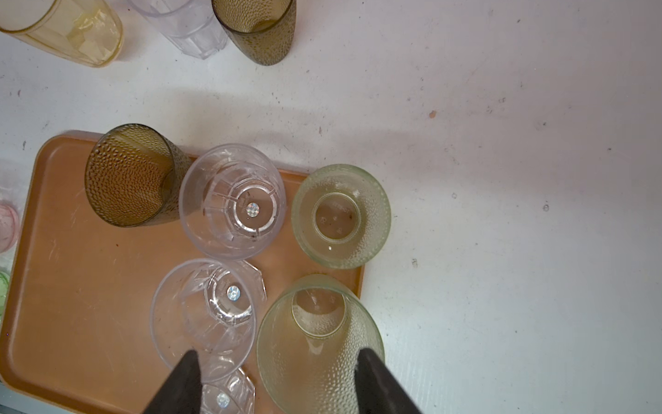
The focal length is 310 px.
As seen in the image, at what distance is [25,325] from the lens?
301 mm

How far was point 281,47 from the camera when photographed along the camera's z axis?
29.2cm

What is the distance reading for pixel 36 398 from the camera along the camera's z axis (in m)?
0.290

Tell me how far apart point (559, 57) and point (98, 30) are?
1.457 ft

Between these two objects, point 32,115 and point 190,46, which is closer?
point 190,46

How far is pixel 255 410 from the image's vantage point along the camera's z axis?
0.306 metres

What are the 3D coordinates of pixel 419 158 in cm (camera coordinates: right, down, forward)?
(8.2, -4.5, 32.3)

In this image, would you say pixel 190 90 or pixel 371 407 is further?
pixel 190 90

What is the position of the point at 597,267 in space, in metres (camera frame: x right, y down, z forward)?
(0.226, 0.047, 0.322)

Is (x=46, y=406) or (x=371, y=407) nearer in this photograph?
(x=371, y=407)

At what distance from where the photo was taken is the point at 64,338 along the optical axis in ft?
0.991

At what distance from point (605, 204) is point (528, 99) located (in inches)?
4.25

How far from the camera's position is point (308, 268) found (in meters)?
0.313

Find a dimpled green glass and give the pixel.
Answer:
(315,374)

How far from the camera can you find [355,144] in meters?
0.323

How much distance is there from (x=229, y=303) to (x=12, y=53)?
1.321 feet

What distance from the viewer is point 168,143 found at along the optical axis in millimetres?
218

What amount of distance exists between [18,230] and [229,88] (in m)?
0.296
